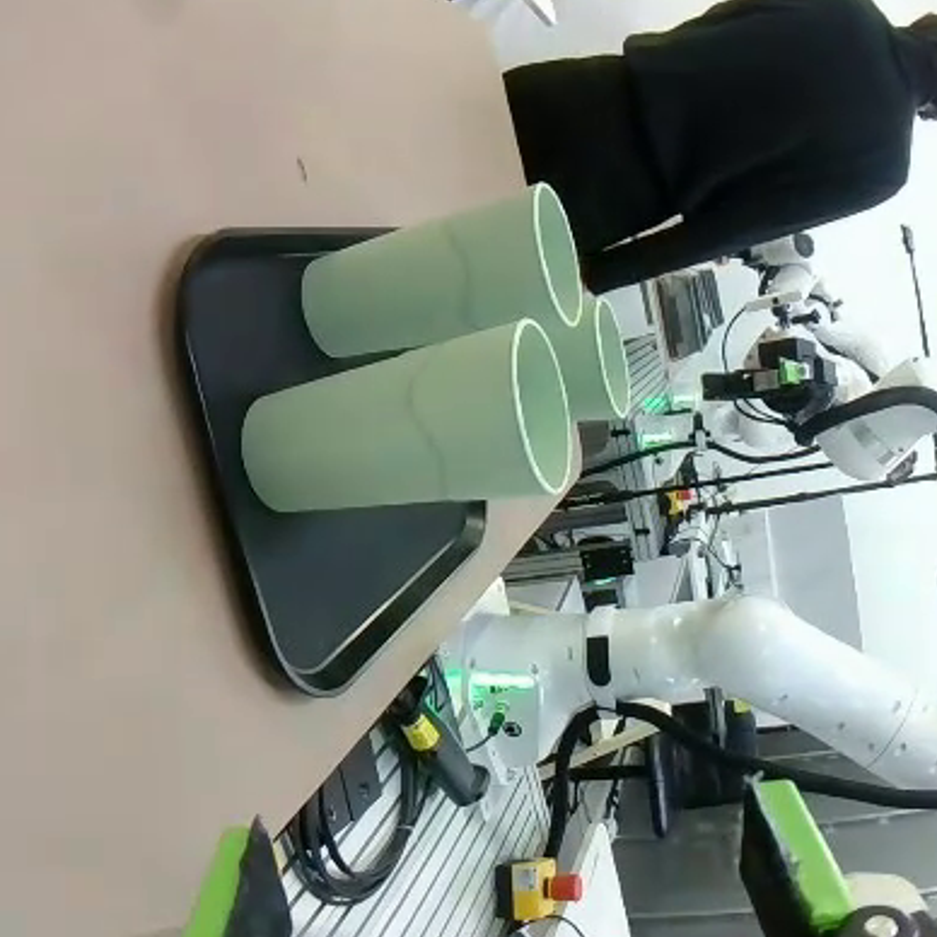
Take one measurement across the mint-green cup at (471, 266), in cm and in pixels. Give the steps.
Real size: about 16.9 cm
Opposite edges: (303, 291), (575, 251)
Size in pixels = sqrt((575 - 303)^2 + (291 - 251)^2) = 275 px
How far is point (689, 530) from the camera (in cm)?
288.6
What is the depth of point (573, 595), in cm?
245.5
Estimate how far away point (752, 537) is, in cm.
272.6
